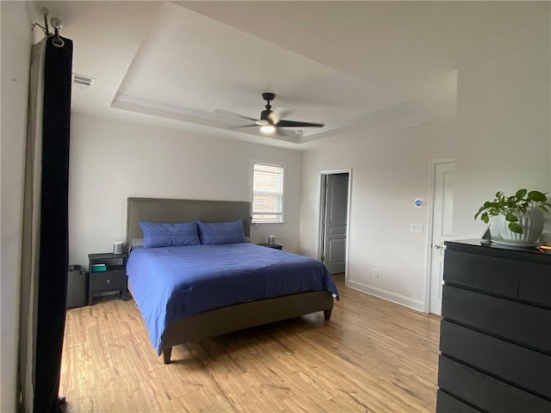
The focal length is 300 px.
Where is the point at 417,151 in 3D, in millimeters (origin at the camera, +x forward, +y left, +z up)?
(4172, -1973, 762)

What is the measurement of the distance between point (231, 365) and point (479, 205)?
7.66ft

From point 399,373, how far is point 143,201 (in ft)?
12.6

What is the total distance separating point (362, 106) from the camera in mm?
3799

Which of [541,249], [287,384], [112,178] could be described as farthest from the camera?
[112,178]

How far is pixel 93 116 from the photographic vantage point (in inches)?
161

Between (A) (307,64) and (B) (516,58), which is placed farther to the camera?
(A) (307,64)

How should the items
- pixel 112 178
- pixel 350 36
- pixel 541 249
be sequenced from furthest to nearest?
pixel 112 178 → pixel 350 36 → pixel 541 249

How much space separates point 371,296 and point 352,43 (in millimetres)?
3791

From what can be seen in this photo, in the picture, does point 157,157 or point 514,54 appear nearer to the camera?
point 514,54

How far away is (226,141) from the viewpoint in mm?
5223

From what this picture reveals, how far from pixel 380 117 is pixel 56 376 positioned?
4.11 meters

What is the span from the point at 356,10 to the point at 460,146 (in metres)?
1.28

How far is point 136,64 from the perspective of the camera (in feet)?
9.29

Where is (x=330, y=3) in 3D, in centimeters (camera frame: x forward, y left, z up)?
(162, -30, 110)

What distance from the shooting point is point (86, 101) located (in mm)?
3518

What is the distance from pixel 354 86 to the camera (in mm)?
3168

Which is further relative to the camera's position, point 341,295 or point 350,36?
point 341,295

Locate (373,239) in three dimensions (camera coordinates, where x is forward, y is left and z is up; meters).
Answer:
(4.80, -1.57, -0.53)

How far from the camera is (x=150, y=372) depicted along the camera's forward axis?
2.43 metres

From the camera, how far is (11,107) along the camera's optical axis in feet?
3.93

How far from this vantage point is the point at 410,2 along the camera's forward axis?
1604mm

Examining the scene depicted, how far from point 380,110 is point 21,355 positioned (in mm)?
4148
